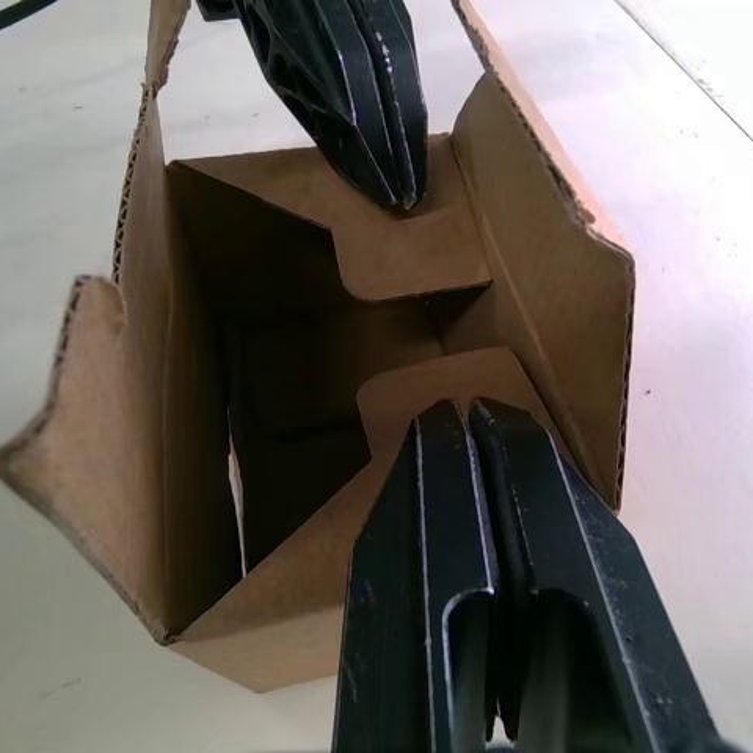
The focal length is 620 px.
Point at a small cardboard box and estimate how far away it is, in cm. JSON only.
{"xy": [505, 270], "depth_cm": 12.2}
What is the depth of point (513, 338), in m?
0.12
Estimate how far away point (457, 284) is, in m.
0.12
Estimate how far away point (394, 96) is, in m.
0.12
